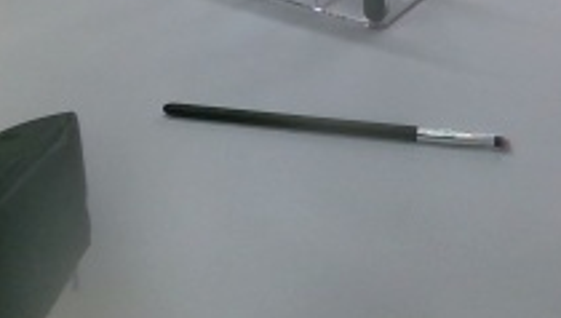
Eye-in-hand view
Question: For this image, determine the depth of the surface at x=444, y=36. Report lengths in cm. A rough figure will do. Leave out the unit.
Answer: 29

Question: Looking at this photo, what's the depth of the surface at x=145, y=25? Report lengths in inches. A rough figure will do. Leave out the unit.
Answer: 13

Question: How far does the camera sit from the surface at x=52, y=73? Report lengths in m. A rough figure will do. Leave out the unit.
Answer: 0.31

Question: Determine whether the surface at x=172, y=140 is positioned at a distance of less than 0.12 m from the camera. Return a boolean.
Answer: false

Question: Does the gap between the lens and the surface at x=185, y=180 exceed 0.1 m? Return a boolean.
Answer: true

